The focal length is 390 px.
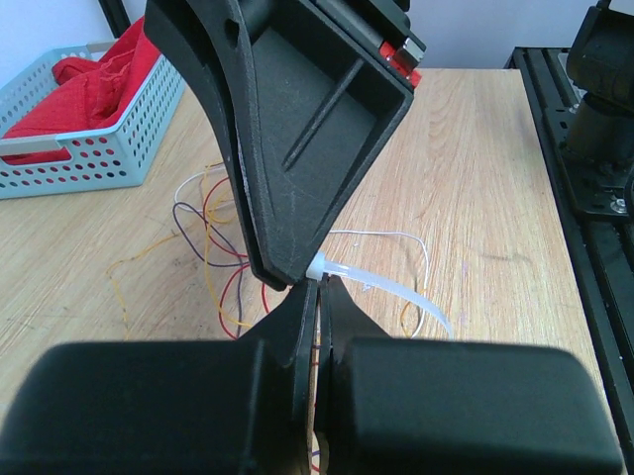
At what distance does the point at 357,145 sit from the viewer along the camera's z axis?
0.141m

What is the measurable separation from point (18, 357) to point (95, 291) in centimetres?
7.6

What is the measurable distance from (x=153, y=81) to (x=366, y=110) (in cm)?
46.0

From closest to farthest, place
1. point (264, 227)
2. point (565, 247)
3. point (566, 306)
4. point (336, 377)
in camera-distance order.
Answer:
1. point (336, 377)
2. point (264, 227)
3. point (566, 306)
4. point (565, 247)

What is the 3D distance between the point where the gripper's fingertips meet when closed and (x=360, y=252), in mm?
216

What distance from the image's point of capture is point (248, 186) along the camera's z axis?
126 millimetres

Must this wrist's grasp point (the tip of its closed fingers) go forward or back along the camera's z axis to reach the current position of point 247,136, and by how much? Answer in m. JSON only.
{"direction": "back", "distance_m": 0.027}

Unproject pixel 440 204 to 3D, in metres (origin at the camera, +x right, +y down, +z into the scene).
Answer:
(0.126, -0.035, 0.397)

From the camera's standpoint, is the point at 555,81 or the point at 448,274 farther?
the point at 555,81

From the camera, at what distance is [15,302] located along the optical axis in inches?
14.03

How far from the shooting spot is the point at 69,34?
2.202 ft

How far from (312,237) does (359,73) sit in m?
0.062

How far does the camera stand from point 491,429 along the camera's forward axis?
0.029m

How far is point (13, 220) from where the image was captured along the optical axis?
444 millimetres

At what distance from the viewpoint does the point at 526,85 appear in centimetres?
56.2

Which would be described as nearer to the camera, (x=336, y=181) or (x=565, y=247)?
(x=336, y=181)

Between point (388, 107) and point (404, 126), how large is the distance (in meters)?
0.389

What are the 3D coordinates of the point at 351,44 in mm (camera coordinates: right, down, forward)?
(12, -67, 132)

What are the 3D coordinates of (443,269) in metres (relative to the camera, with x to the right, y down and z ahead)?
(0.110, 0.027, 0.339)

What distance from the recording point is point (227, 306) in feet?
1.089

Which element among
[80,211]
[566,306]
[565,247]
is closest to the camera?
[566,306]

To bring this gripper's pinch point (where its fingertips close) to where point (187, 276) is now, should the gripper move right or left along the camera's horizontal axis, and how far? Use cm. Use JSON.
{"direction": "left", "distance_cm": 11.4}

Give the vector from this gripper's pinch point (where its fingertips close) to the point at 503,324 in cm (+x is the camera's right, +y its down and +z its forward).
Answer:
(15.0, 4.8, 14.7)

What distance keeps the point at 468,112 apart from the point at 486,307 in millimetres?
314

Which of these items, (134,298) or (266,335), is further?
(134,298)

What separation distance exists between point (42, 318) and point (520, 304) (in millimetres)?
409

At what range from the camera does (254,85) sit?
0.400ft
